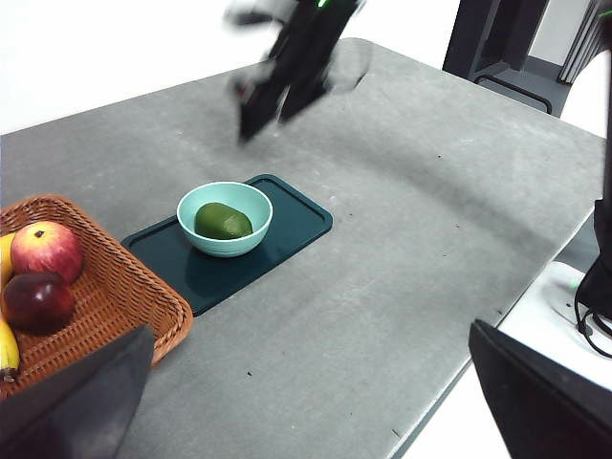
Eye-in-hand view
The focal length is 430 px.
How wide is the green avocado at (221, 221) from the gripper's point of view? 2.8 inches.
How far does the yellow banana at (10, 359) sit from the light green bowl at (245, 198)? 12.6 inches.
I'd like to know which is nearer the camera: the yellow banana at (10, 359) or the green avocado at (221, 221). The yellow banana.
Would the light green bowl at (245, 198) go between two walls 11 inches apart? Yes.
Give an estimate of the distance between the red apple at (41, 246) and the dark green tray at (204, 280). 7.1 inches.
